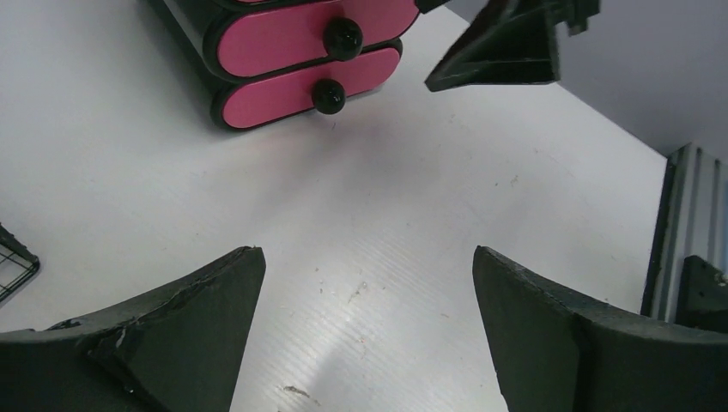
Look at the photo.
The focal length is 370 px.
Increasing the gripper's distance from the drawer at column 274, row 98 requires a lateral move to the right.
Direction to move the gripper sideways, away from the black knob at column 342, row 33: right.
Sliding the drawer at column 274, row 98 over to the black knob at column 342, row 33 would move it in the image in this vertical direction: up.
